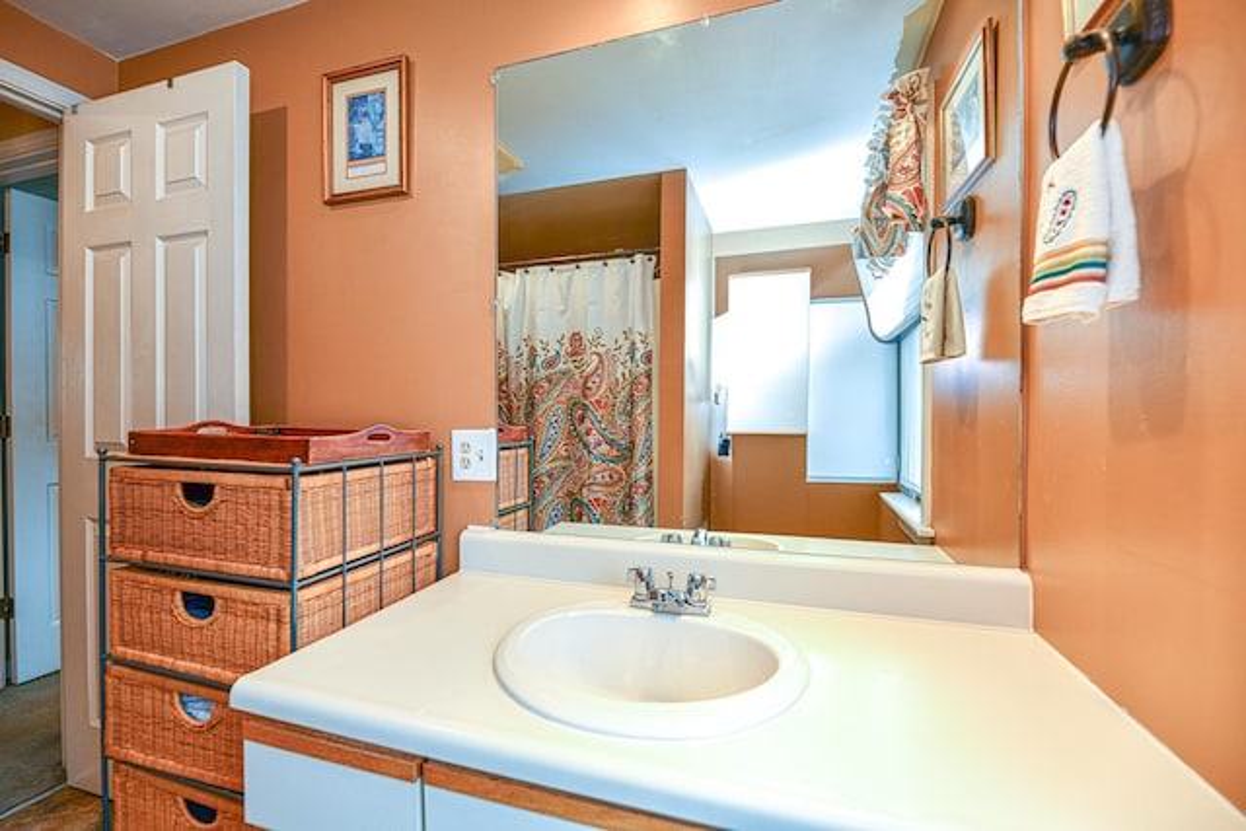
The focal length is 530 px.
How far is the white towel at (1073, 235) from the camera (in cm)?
56.6
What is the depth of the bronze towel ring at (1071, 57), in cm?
58.2
